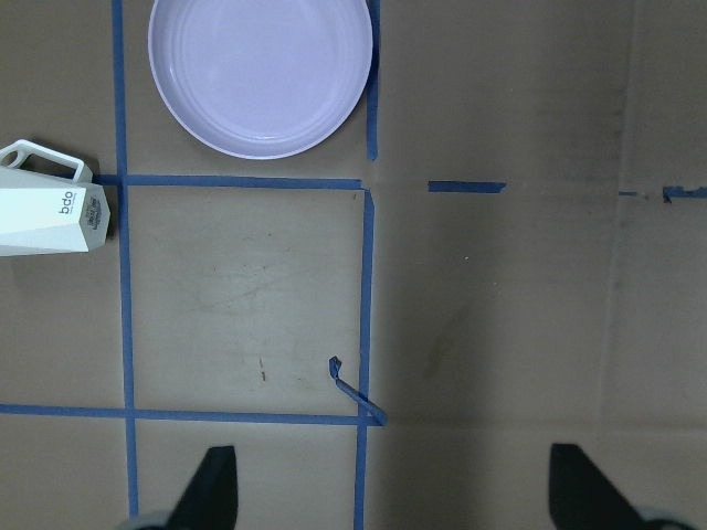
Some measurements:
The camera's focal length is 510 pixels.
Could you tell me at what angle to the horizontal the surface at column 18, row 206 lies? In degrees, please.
11 deg
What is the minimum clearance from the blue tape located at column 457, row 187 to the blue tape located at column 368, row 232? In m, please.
0.055 metres
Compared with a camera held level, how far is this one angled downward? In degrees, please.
82 deg
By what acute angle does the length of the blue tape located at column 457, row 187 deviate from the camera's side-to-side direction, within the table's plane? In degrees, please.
0 deg
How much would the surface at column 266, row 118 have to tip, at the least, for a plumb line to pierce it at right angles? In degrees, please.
3 deg
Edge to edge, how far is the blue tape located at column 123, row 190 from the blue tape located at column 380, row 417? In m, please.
0.202 metres
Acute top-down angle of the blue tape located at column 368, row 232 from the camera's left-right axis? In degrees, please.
88 deg
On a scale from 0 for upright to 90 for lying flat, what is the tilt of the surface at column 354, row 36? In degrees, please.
64 deg
